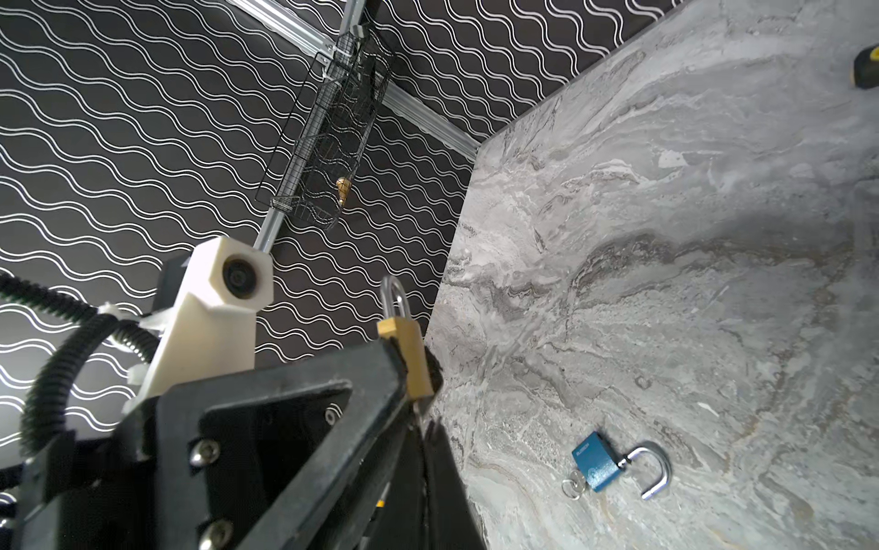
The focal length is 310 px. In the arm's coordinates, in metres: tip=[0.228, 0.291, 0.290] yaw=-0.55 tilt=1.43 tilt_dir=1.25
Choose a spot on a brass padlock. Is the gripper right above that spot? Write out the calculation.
Brass padlock: pixel (398, 327)
Spot straight below the gripper: (420, 442)
Gap right in the picture ≈ 0.015 m, ignoring height (the point only appears left of the landing spot because of the viewpoint)
Gap up in the picture ≈ 0.024 m
Picture right, in the arm's axes = (cos(yaw), sin(yaw)) = (cos(-0.55), sin(-0.55)) = (0.853, -0.523)
Picture up, in the arm's axes = (-sin(yaw), cos(yaw)) = (0.523, 0.853)
Move = gap right · picture right + gap up · picture up = 0.015 · (0.853, -0.523) + 0.024 · (0.523, 0.853) = (0.025, 0.013) m
Goal = tip + move = (0.228, 0.291) + (0.025, 0.013) = (0.253, 0.304) m
Distance to move = √(0.025² + 0.013²) = 0.028 m
Lined up (within 0.02 m)? 0.028 ≥ 0.02, so no
